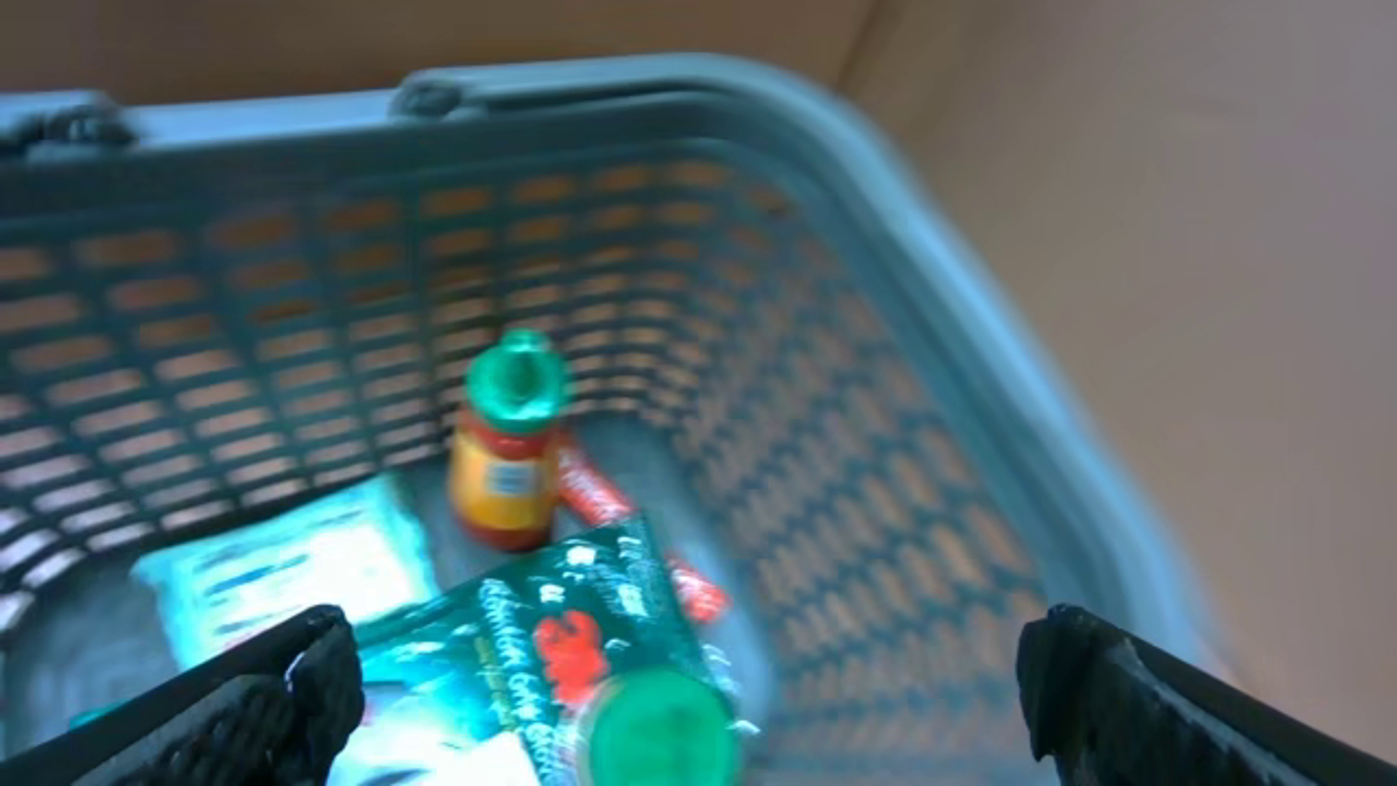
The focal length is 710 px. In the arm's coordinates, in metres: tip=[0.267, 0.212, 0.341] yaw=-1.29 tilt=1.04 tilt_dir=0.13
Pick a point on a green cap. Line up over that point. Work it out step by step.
Green cap: at (520, 383)
Where the gripper would land: (537, 784)
Gap right in the image ≈ -0.035 m
Gap up in the image ≈ 0.159 m
Image right, in the arm's axes = (cos(yaw), sin(yaw)) = (cos(-1.29), sin(-1.29)) = (0.277, -0.961)
Image up, in the arm's axes = (-sin(yaw), cos(yaw)) = (0.961, 0.277)
Move = gap right × image right + gap up × image up = -0.035 × (0.277, -0.961) + 0.159 × (0.961, 0.277) = (0.143, 0.078) m
Goal = tip + move = (0.267, 0.212) + (0.143, 0.078) = (0.410, 0.290) m
Distance to move = √(0.143² + 0.078²) = 0.163 m
Lined up already (within 0.02 m)? 0.163 ≥ 0.02, so no
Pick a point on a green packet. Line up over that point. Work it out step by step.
Green packet: at (555, 634)
Where the gripper would land: (537, 784)
Gap right in the image ≈ 0.001 m
Gap up in the image ≈ 0.073 m
Image right, in the arm's axes = (cos(yaw), sin(yaw)) = (cos(-1.29), sin(-1.29)) = (0.277, -0.961)
Image up, in the arm's axes = (-sin(yaw), cos(yaw)) = (0.961, 0.277)
Move = gap right × image right + gap up × image up = 0.001 × (0.277, -0.961) + 0.073 × (0.961, 0.277) = (0.070, 0.019) m
Goal = tip + move = (0.267, 0.212) + (0.070, 0.019) = (0.337, 0.231) m
Distance to move = √(0.070² + 0.019²) = 0.073 m
Lined up already (within 0.02 m)? 0.073 ≥ 0.02, so no
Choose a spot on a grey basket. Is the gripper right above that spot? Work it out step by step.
Grey basket: at (653, 99)
Where the gripper would land: (537, 784)
Gap right in the image ≈ 0.001 m
Gap up in the image ≈ 0.218 m
Image right, in the arm's axes = (cos(yaw), sin(yaw)) = (cos(-1.29), sin(-1.29)) = (0.277, -0.961)
Image up, in the arm's axes = (-sin(yaw), cos(yaw)) = (0.961, 0.277)
Move = gap right × image right + gap up × image up = 0.001 × (0.277, -0.961) + 0.218 × (0.961, 0.277) = (0.210, 0.059) m
Goal = tip + move = (0.267, 0.212) + (0.210, 0.059) = (0.477, 0.271) m
Distance to move = √(0.210² + 0.059²) = 0.218 m
Lined up (within 0.02 m)? 0.218 ≥ 0.02, so no
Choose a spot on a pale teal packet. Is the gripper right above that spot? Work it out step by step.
Pale teal packet: at (287, 573)
Where the gripper would land: (537, 784)
Gap right in the image ≈ -0.140 m
Gap up in the image ≈ 0.092 m
Image right, in the arm's axes = (cos(yaw), sin(yaw)) = (cos(-1.29), sin(-1.29)) = (0.277, -0.961)
Image up, in the arm's axes = (-sin(yaw), cos(yaw)) = (0.961, 0.277)
Move = gap right × image right + gap up × image up = -0.140 × (0.277, -0.961) + 0.092 × (0.961, 0.277) = (0.050, 0.160) m
Goal = tip + move = (0.267, 0.212) + (0.050, 0.160) = (0.317, 0.372) m
Distance to move = √(0.050² + 0.160²) = 0.168 m
Lined up (within 0.02 m)? 0.168 ≥ 0.02, so no
